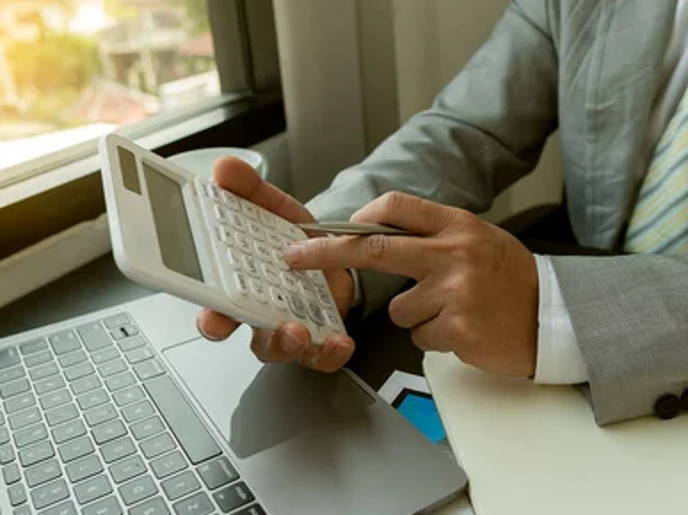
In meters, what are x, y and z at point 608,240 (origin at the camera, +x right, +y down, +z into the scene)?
(0.28, -0.02, 0.76)

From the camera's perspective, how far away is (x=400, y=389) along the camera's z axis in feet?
1.69

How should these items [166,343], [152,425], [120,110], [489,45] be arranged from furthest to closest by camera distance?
[120,110] → [489,45] → [166,343] → [152,425]

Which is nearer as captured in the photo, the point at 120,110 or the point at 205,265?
the point at 205,265

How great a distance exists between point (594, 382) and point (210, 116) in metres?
0.70

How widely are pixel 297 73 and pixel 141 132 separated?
0.21m

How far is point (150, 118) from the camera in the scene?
0.98 metres

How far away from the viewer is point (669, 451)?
42cm

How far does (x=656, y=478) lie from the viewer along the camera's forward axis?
0.40 metres

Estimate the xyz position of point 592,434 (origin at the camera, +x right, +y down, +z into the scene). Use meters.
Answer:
(0.15, 0.11, 0.44)

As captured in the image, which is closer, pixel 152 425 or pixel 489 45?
pixel 152 425

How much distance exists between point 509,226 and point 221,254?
0.44 metres

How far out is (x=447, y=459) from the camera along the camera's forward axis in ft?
1.38

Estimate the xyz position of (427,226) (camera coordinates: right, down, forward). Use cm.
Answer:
(6, -2, 51)

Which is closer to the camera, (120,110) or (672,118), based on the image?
(672,118)

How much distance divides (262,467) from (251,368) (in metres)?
0.11

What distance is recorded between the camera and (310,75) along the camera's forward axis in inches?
36.3

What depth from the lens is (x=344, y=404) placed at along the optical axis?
0.48 metres

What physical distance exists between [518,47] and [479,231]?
37cm

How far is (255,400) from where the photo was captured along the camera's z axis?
495 mm

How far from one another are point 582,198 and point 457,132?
15cm

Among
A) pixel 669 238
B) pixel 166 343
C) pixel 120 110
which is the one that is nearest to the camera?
pixel 166 343

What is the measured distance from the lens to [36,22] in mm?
866
